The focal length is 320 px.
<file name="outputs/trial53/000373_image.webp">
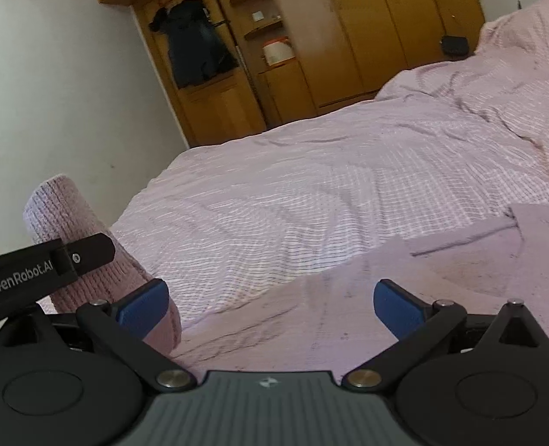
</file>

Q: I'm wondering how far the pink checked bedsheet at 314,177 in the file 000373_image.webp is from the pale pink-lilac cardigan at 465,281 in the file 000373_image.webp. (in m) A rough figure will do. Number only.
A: 0.4
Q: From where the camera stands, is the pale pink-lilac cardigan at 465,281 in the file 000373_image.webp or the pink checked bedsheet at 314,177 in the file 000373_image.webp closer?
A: pale pink-lilac cardigan
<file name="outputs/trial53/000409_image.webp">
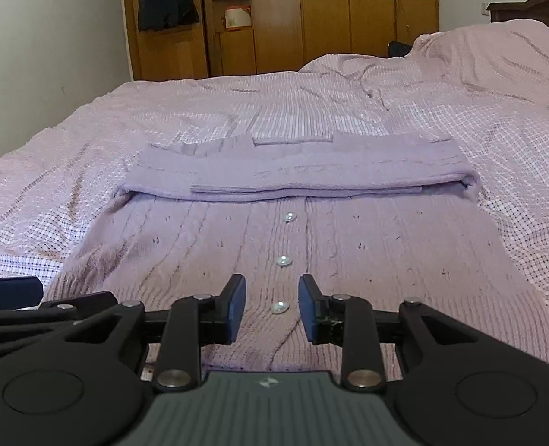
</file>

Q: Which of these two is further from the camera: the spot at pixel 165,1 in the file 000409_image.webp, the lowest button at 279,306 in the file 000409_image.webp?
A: spot at pixel 165,1 in the file 000409_image.webp
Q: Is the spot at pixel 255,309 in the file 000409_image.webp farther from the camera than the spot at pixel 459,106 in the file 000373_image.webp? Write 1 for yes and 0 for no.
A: 0
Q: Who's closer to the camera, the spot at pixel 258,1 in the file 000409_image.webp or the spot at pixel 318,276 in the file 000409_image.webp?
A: spot at pixel 318,276 in the file 000409_image.webp
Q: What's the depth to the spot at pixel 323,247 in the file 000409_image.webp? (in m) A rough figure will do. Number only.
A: 0.3
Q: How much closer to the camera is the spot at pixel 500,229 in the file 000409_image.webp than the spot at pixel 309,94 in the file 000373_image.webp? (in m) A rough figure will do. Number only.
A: 2.3
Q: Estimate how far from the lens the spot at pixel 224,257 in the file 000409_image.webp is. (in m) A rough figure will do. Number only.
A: 0.3
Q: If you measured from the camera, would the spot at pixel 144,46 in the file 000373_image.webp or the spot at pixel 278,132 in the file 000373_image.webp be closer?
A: spot at pixel 278,132 in the file 000373_image.webp
